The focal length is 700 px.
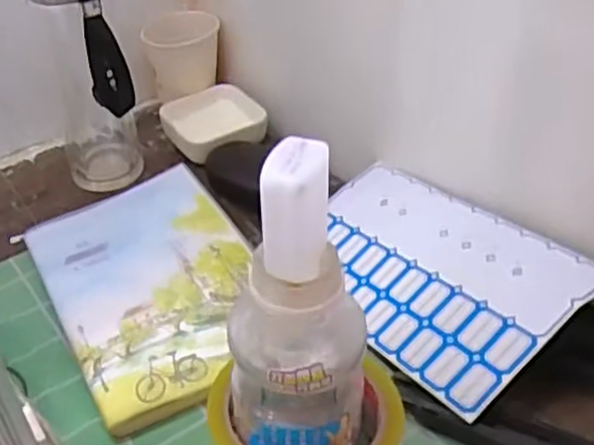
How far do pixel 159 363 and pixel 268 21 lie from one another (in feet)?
1.057

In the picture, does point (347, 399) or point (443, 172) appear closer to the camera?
point (347, 399)

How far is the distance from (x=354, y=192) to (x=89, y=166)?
9.26 inches

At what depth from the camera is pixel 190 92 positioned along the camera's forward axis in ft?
2.181

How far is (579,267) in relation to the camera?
0.431 meters

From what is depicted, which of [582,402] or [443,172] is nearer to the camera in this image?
[582,402]

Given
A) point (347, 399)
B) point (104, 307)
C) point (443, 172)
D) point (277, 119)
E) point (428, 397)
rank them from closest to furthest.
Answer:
point (347, 399) → point (428, 397) → point (104, 307) → point (443, 172) → point (277, 119)

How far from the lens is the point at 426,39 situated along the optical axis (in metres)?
0.478

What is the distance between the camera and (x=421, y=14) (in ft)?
1.555

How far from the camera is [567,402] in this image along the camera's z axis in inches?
16.83

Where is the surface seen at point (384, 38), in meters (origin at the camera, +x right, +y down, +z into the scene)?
(0.059, -0.129, 0.512)

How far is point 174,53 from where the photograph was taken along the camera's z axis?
0.640 metres

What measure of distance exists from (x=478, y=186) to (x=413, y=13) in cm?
12.2

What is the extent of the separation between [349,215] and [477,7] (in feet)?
0.548

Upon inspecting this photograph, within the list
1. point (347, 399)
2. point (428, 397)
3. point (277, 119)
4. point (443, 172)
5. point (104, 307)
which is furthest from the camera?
point (277, 119)

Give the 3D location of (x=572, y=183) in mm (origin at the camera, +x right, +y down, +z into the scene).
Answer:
(154, -22, 435)

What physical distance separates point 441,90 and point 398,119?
0.164ft

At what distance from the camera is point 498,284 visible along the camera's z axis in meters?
0.440

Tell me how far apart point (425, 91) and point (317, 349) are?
0.251m

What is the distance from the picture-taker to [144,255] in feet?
1.632

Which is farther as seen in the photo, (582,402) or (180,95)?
(180,95)

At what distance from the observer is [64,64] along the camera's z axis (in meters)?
0.535

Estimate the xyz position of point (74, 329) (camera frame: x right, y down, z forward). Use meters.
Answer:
(-0.149, 0.072, 0.452)
